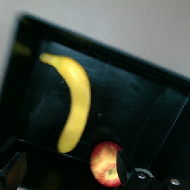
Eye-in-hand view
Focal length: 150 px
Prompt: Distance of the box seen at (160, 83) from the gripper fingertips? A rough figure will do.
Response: 224mm

